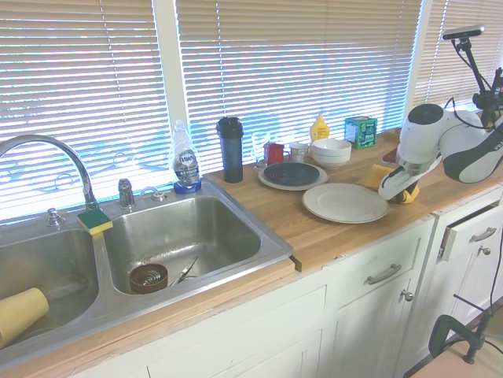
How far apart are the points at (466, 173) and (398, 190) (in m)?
0.206
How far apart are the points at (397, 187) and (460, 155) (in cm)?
20.2
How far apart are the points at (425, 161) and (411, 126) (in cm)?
11.7
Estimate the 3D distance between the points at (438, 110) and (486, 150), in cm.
13.0
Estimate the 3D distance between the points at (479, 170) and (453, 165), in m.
0.047
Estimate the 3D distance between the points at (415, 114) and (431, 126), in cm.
4.6
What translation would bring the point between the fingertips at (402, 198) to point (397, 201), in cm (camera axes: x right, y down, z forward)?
-2.7, 0.7, -2.1
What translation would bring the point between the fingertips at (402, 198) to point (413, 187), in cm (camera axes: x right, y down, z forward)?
0.9, -3.4, -4.4
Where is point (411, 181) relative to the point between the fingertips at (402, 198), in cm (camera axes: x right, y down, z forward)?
-2.5, -5.2, -10.2
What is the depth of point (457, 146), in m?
0.683
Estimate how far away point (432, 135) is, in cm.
70.6
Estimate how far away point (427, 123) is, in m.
0.690
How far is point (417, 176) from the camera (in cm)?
87.3
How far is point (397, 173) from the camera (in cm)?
82.1
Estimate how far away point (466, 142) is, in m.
0.673
